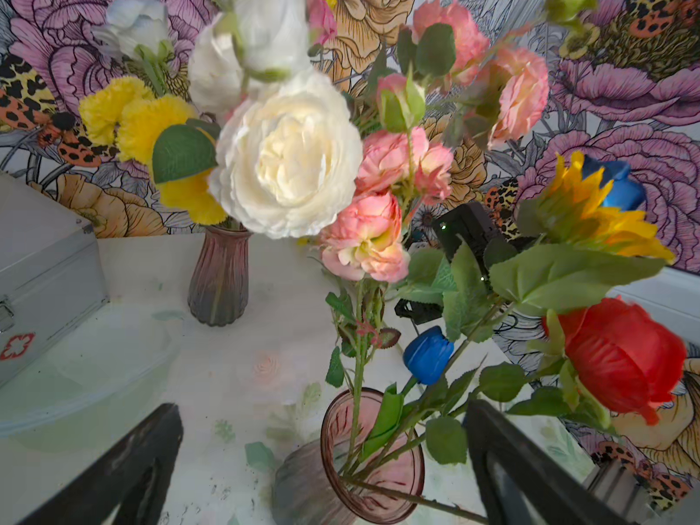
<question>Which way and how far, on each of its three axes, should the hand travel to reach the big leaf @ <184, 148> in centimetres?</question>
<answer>8.5 to the left, 6.1 up, 12.2 forward</answer>
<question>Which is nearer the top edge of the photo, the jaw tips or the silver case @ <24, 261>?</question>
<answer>the silver case @ <24, 261></answer>
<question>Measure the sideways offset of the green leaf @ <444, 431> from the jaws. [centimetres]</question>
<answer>9.3 to the right</answer>
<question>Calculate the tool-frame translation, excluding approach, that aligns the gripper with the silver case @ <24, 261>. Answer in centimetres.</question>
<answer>33.6 to the left, 6.7 down</answer>
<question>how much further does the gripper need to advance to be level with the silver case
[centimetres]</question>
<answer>22.7</answer>
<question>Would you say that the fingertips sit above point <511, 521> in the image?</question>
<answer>yes</answer>
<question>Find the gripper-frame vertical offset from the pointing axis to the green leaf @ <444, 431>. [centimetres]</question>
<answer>13.3 down</answer>
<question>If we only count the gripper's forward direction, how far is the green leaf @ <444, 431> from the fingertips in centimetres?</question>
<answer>8.6</answer>
